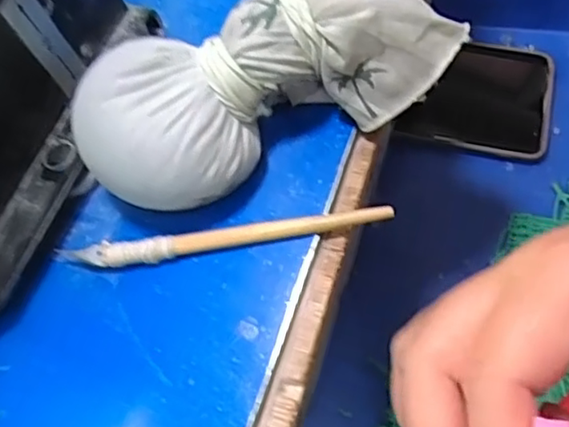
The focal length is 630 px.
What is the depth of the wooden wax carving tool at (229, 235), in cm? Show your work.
Opposite edges: (65, 259), (393, 216)
True size parallel to the image plane ~ 11.9 cm
Size in the image = sqrt((393 - 65)**2 + (259 - 216)**2) = 331 px
Distance from the camera = focal length * true size / size in the image = 630 * 11.9 / 331 = 22.6 cm
